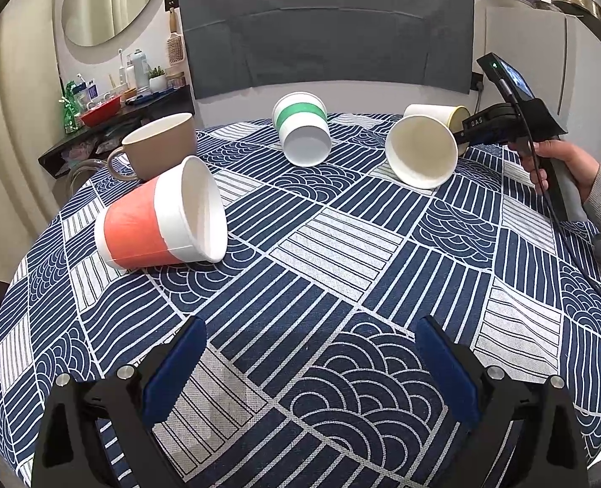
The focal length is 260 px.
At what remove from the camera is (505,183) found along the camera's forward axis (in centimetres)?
25.2

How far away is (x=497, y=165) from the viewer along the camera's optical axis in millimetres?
293

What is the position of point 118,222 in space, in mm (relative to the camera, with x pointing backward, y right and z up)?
(-144, -124, 15)

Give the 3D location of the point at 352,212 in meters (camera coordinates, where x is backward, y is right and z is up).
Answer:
(-0.217, 0.044, 0.027)

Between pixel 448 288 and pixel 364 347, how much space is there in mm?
73

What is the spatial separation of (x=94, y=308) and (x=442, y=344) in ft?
0.754

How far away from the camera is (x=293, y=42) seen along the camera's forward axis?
728 millimetres

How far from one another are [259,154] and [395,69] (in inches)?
33.15

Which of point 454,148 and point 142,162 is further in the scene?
point 142,162

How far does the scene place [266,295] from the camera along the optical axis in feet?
0.521

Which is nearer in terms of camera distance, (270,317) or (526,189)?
(270,317)

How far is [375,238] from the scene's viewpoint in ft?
0.625

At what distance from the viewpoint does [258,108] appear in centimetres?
90.7

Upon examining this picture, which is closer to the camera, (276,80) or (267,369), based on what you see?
(267,369)

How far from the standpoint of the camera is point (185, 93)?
2.609ft

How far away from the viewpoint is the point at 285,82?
838 mm

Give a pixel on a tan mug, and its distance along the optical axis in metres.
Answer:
(158, 146), 0.252 metres

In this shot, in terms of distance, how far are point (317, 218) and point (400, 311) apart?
10.4cm
